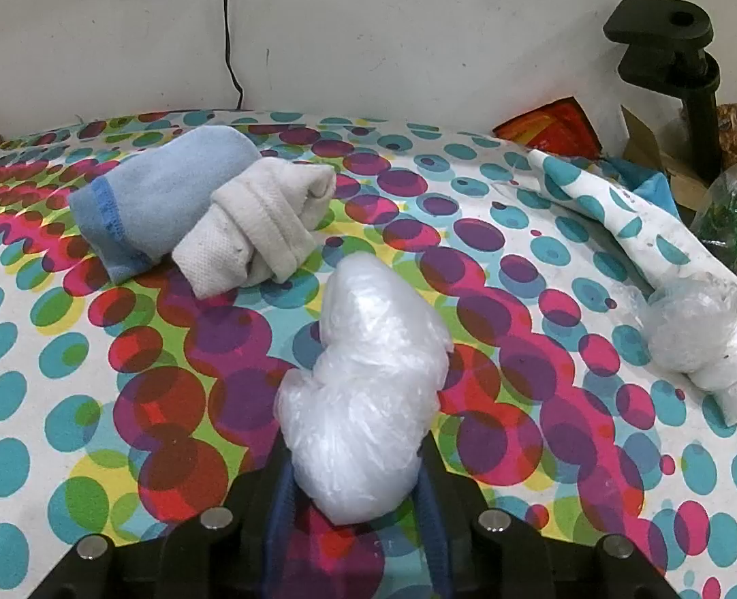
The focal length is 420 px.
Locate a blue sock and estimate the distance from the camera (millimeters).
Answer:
[154, 197], 158 millimeters

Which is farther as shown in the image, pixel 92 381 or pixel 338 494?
pixel 92 381

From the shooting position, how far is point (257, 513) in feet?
0.250

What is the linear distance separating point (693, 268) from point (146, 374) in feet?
0.847

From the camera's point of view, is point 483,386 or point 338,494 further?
point 483,386

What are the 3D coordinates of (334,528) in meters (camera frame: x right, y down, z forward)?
(-0.010, 0.067, 0.109)

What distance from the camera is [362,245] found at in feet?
0.650

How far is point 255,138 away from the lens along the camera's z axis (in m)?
0.271

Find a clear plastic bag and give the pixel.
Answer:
[366, 389]

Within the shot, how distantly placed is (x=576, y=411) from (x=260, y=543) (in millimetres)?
127

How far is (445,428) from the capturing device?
0.445ft

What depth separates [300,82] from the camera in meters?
0.291

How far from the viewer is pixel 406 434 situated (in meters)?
0.098

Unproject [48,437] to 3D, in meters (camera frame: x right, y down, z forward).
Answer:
(-0.116, 0.048, 0.113)

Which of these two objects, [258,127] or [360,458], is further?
[258,127]

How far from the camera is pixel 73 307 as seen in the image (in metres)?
0.156

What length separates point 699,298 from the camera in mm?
140

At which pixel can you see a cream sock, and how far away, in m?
(256,232), 0.148 m

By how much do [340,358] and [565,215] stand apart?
0.658ft

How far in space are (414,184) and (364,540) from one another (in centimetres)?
19.7
